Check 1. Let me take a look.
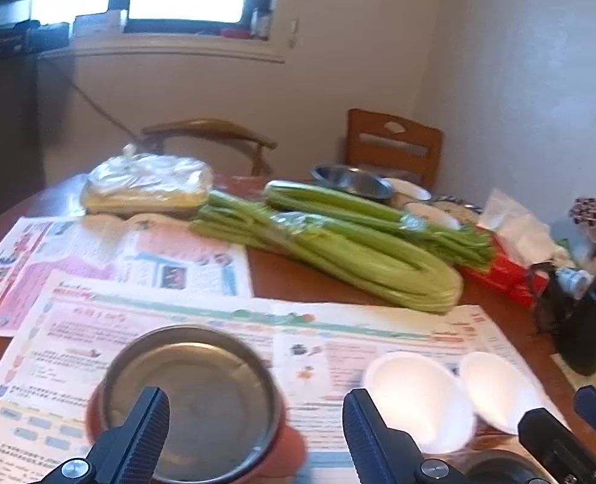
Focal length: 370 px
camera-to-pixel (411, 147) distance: 4.7 feet
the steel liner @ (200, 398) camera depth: 0.9 feet
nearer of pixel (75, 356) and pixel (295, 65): pixel (75, 356)
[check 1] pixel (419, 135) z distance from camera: 4.5 feet
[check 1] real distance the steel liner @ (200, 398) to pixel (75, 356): 0.4 feet
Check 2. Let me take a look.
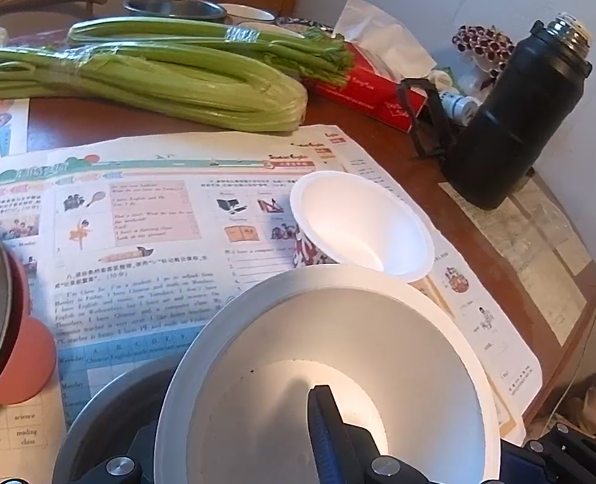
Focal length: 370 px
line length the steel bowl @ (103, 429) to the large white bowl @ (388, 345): 0.4 feet
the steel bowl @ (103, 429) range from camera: 0.4 feet
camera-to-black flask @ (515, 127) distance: 1.3 feet
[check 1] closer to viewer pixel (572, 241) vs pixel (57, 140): pixel (572, 241)
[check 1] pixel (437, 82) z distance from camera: 4.6 feet
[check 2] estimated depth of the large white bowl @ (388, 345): 0.4 feet
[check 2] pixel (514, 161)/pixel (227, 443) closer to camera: pixel (227, 443)
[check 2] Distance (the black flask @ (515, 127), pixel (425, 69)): 0.6 feet
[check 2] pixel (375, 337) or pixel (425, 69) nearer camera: pixel (375, 337)
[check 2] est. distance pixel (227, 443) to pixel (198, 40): 1.5 feet
